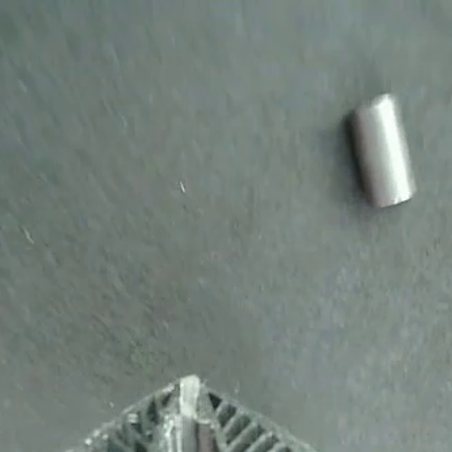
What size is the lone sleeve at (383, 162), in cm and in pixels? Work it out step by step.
Physical size ~ 3.8 cm
Edge pixels: (369, 100), (394, 204)
Size in the image = sqrt((394 - 369)**2 + (204 - 100)**2) = 107 px
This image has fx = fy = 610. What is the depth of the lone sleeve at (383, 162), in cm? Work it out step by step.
Distance = focal length * physical size / size in the image = 610 * 3.8 / 107 = 21.7 cm
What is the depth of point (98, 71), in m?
0.22
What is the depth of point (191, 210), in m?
0.23
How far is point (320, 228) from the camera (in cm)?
23.5
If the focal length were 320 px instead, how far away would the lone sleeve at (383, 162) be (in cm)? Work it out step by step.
Distance = focal length * physical size / size in the image = 320 * 3.8 / 107 = 11.4 cm
